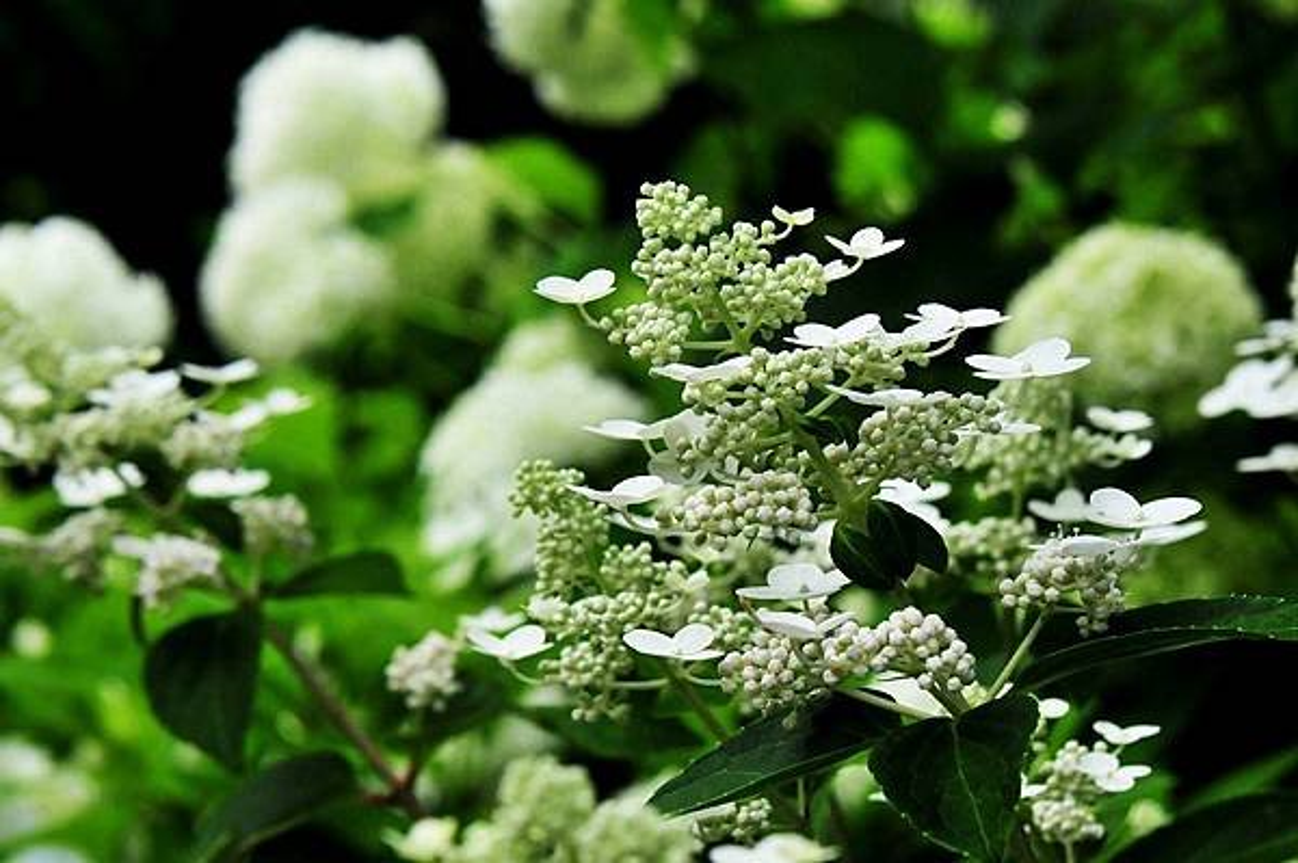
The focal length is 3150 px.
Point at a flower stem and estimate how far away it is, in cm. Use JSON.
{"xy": [342, 719], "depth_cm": 116.3}
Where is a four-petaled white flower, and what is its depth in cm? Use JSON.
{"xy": [1028, 362], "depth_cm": 87.6}
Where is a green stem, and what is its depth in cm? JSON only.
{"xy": [1017, 656], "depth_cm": 85.9}
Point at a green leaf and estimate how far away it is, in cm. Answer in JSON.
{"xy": [775, 753], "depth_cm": 84.6}
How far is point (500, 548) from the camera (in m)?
1.679
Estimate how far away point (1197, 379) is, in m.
1.531
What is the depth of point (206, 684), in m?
1.125
